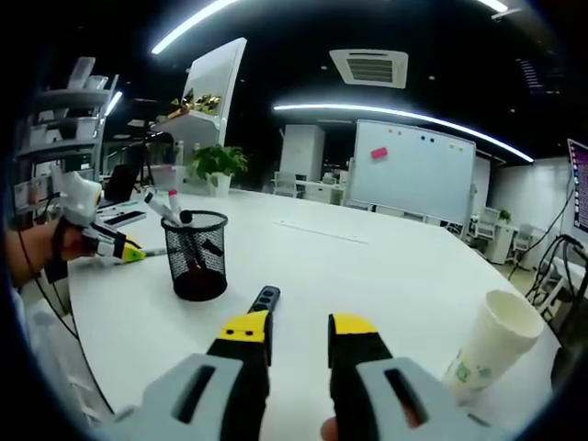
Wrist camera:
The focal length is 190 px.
What is the depth value of the point at (455,191)?
Answer: 976 millimetres.
How far does the camera sit from the point at (336,103)?
Answer: Approximately 3599 millimetres.
Give me the range from the camera to the point at (253,302).
Answer: Somewhere near 222 millimetres.
Determine whether the point at (289,90) is positioned at a distance of less than 2000 millimetres from the camera. True or false?
Answer: false
From where the camera is, is the point at (297,208) the more distant one compared to the point at (310,274)? True or false?
Answer: true
Guess how far the point at (308,150) is from the lens.
Answer: I'd estimate 5650 millimetres.
